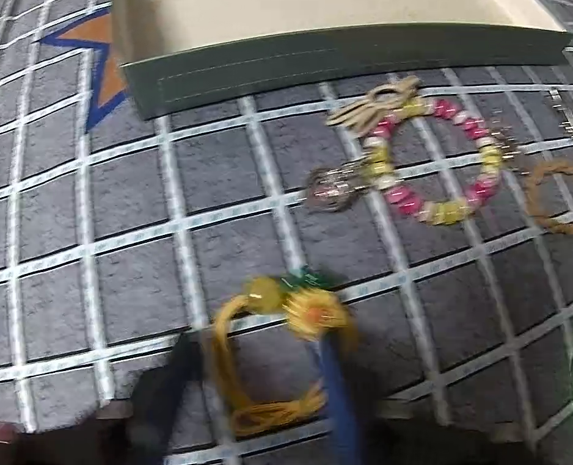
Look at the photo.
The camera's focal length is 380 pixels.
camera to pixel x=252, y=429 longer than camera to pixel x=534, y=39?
nope
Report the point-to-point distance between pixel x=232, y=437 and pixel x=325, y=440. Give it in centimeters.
3.2 centimeters
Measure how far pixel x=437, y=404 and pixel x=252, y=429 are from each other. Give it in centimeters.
6.8 centimeters
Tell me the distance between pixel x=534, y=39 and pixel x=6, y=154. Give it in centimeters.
31.0 centimeters
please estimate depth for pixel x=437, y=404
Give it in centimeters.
12.2 centimeters
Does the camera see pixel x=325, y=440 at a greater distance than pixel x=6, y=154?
nope
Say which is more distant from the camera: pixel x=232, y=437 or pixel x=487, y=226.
pixel x=487, y=226
